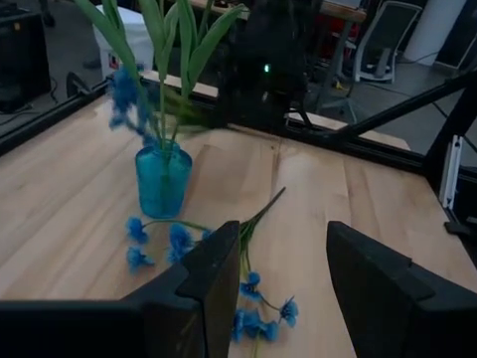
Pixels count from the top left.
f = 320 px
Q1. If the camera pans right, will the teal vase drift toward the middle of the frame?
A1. No

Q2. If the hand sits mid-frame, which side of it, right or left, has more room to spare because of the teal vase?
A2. Right

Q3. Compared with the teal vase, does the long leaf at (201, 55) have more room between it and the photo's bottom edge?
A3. Yes

